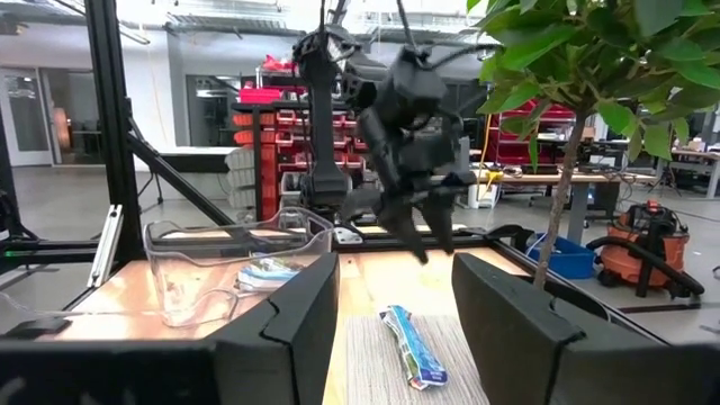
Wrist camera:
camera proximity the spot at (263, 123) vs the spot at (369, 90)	spot at (369, 90)
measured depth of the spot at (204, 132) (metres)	4.56
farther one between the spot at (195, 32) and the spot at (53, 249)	spot at (195, 32)
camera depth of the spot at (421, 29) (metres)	4.44
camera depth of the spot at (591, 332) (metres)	0.06
